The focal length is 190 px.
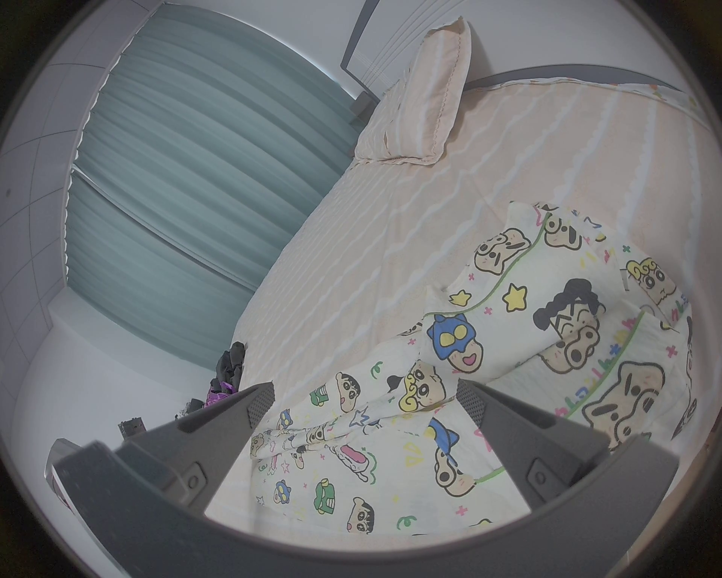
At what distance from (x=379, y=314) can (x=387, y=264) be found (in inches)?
3.23

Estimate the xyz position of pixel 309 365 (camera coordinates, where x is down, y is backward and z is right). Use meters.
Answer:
(0.137, -0.331, -0.092)

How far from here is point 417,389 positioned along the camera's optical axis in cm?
14.3

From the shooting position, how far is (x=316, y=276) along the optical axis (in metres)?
0.510

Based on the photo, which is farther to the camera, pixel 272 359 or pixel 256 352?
pixel 256 352

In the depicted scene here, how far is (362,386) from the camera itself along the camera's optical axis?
210 mm

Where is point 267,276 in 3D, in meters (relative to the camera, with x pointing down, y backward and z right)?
(-0.096, -1.305, -0.660)

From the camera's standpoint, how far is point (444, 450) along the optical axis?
0.324ft

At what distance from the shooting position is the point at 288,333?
0.474m

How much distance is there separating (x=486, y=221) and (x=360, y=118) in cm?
149.9

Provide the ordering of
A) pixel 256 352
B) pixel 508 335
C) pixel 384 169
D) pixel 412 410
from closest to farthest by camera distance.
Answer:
1. pixel 508 335
2. pixel 412 410
3. pixel 384 169
4. pixel 256 352

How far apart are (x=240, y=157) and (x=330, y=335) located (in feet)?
4.945

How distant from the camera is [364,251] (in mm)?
377

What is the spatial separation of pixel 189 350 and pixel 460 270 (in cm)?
280.4

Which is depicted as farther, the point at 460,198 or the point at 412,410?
the point at 460,198

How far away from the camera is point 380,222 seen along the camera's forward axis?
0.381 meters

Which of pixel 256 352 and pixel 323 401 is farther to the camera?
pixel 256 352

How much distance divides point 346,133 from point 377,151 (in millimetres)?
975

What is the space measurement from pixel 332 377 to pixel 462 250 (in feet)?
0.798

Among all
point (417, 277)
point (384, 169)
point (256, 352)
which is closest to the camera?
point (417, 277)

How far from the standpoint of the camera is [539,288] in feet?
0.350

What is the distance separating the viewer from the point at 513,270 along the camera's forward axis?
0.127 metres

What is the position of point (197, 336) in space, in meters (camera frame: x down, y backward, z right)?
(0.522, -1.751, -1.831)
